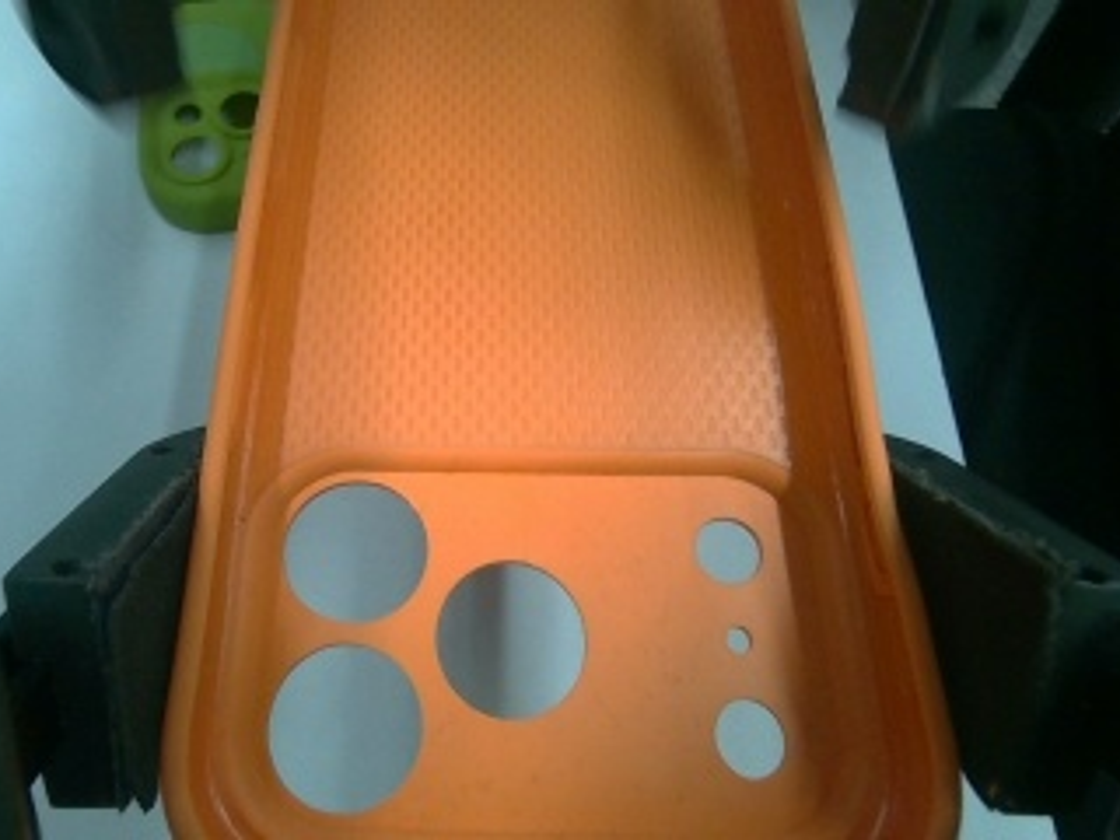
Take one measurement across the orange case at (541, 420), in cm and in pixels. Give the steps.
True size ≈ 6.8 cm
Endpoints: (211, 420), (876, 420)
Apparent size = 876 - 211 = 665 px
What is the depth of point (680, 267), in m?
0.092
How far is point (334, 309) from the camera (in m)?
0.089
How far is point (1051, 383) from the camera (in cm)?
28.5
